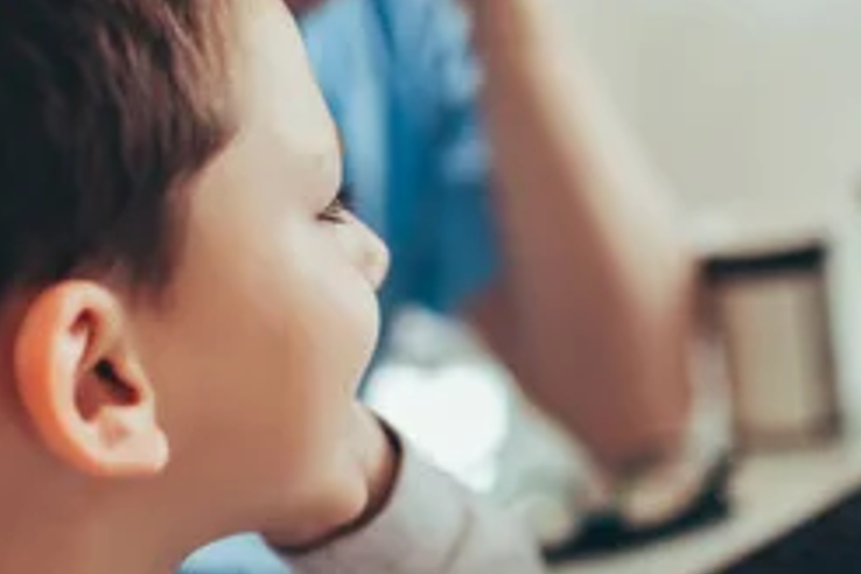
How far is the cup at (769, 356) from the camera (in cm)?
109.8
